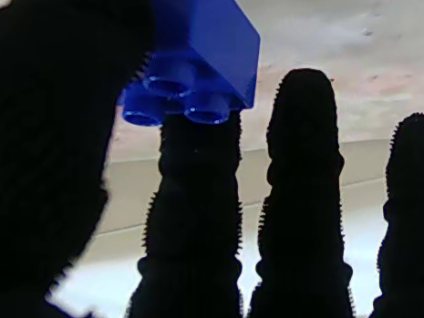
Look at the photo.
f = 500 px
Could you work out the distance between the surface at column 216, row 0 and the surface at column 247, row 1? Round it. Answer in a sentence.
I get 3 inches.
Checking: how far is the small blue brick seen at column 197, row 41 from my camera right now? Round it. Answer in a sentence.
It's 4 inches away.
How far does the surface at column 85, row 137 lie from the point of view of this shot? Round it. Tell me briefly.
Depth: 3 inches.
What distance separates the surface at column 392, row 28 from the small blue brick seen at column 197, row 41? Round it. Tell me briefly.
Best guess: 5 inches.
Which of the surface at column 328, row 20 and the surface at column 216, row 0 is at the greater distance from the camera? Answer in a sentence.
I think the surface at column 328, row 20.
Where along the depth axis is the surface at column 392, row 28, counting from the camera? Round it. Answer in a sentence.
It's 8 inches away.
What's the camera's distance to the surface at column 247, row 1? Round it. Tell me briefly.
Roughly 7 inches from the viewpoint.
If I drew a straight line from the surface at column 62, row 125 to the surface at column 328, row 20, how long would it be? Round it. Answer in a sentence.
They're about 6 inches apart.
